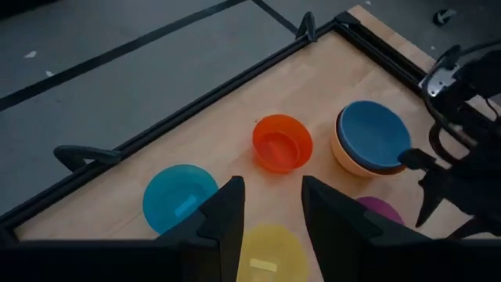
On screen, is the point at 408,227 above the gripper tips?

No.

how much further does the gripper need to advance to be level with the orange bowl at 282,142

Approximately 41.0 centimeters.

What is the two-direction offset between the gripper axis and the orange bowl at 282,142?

5.2 centimeters right; 12.6 centimeters down.

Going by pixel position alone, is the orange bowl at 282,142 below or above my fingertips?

Above.

